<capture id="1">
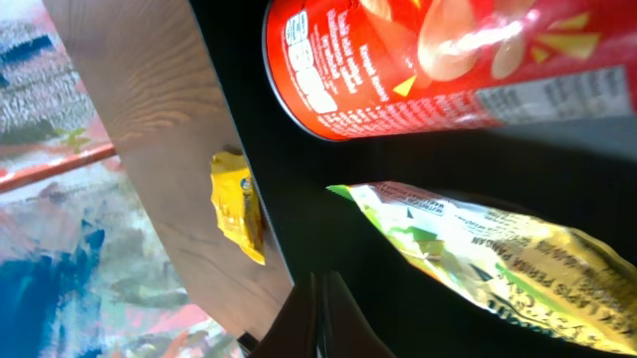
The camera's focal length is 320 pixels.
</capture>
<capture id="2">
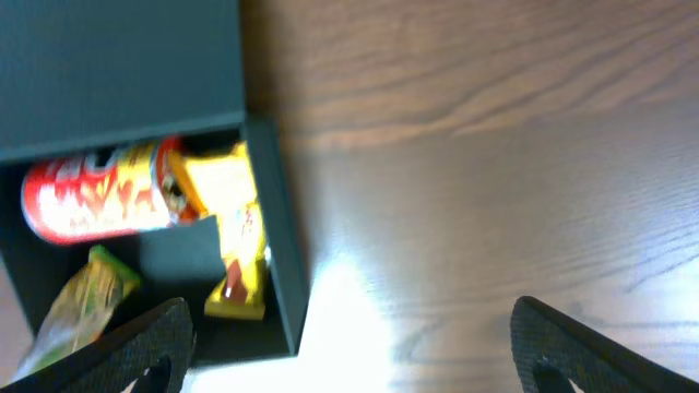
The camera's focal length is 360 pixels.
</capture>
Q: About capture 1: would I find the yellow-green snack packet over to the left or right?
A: right
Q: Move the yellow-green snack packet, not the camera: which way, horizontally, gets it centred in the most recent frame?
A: right
